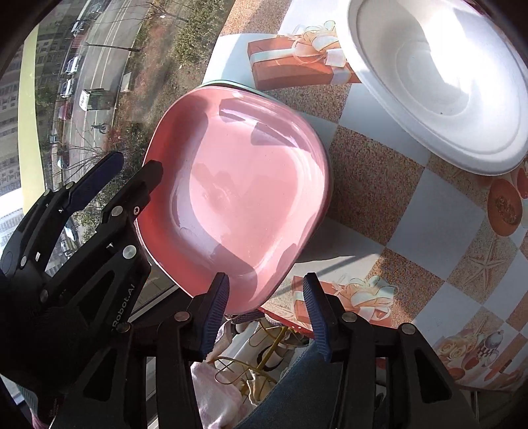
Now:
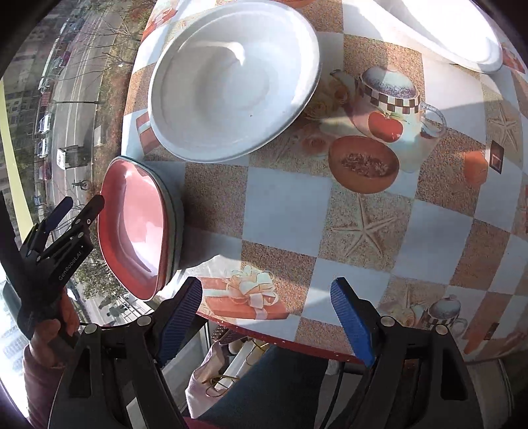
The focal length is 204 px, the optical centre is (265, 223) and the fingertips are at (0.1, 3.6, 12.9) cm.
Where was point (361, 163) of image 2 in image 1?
[504, 208]
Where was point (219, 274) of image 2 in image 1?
[332, 278]
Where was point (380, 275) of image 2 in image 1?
[475, 305]
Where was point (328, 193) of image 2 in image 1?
[479, 225]
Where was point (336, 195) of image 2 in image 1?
[483, 229]
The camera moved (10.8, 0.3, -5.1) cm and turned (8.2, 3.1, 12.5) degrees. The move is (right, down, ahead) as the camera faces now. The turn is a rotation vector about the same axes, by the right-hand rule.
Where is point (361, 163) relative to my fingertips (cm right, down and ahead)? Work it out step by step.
Match in image 1: (504, 208)
Lens distortion: too large to triangulate
Depth ≈ 13.4 cm
Right of the camera ≈ 7.1 cm
Down from the camera ≈ -4.4 cm
From the fingertips = (right, down, depth) − fingertips = (7.1, -4.4, 13.4) − (0.1, 3.6, 12.9) = (7.0, -8.0, 0.5) cm
If I closed now, would that point be between the fingertips? no
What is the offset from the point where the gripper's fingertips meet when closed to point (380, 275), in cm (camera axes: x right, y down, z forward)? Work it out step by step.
Match in image 1: (475, 305)
Lens distortion: too large to triangulate
Depth ≈ 14.9 cm
Right of the camera ≈ 9.8 cm
Down from the camera ≈ 4.4 cm
From the fingertips = (right, down, depth) − fingertips = (9.8, 4.4, 14.9) − (0.1, 3.6, 12.9) = (9.7, 0.8, 2.0) cm
If I closed now, would that point be between the fingertips? no
